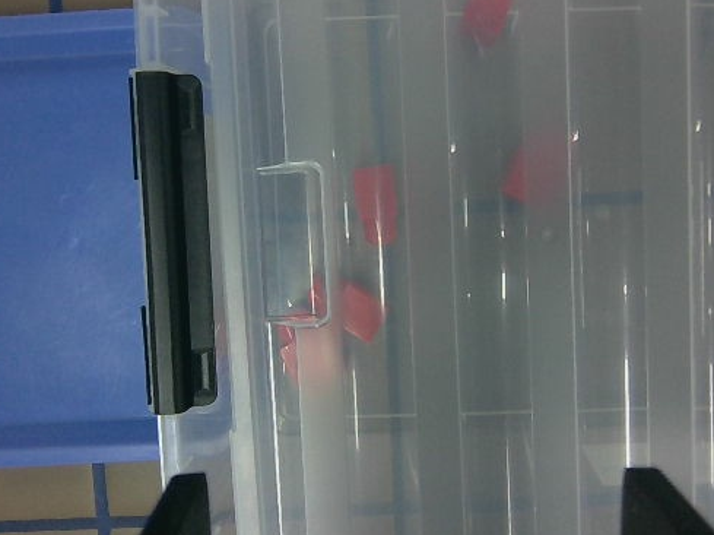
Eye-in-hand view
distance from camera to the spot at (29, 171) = 51.6 centimeters
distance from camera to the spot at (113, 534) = 55.2 centimeters
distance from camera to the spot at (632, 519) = 14.2 centimeters
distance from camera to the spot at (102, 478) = 54.5 centimeters
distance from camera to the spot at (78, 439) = 52.9 centimeters
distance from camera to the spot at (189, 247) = 34.9 centimeters
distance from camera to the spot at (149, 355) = 34.9 centimeters
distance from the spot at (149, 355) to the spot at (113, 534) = 27.8 centimeters
